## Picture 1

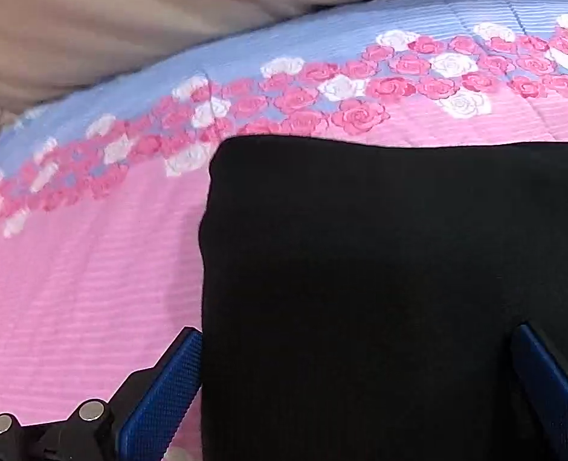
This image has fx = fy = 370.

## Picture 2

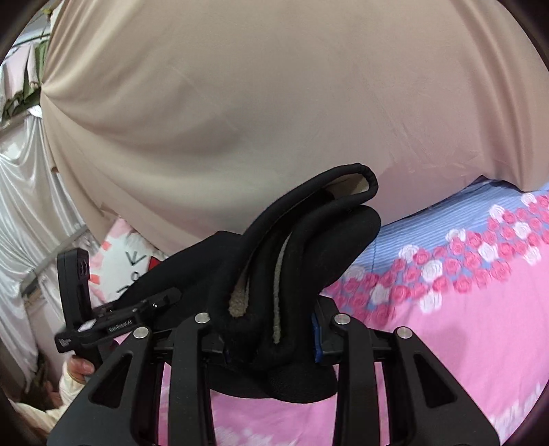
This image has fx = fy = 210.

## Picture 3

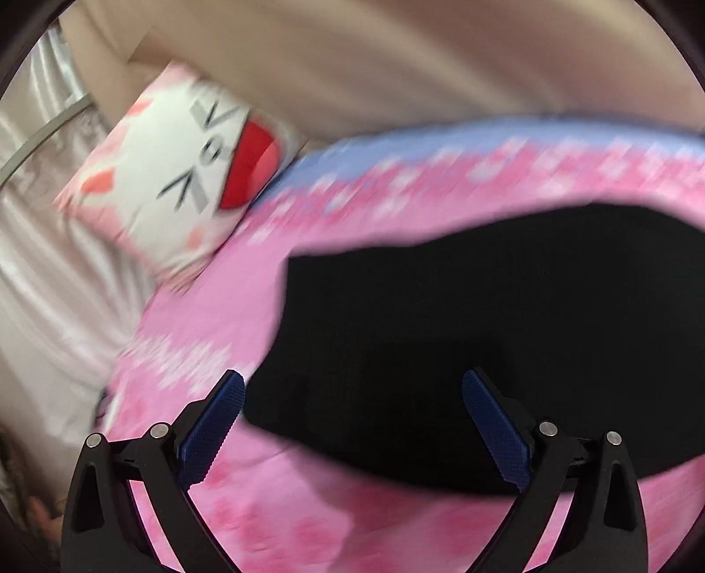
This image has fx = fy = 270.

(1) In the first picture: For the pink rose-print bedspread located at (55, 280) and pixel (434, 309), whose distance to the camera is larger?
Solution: pink rose-print bedspread located at (55, 280)
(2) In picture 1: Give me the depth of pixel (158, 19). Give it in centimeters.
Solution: 32.5
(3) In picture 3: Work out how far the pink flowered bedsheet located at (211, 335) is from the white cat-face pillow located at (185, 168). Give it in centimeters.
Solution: 25.3
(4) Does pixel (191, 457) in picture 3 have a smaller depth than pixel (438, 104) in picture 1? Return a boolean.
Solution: True
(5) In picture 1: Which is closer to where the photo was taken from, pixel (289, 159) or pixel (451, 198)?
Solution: pixel (451, 198)
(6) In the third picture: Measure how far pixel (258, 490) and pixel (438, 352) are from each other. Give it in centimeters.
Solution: 16.1
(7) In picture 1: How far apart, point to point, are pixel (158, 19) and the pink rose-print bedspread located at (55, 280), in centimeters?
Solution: 26.7
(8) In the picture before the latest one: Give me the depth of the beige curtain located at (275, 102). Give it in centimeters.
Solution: 22.2
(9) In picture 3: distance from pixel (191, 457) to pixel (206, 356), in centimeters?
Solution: 23.0
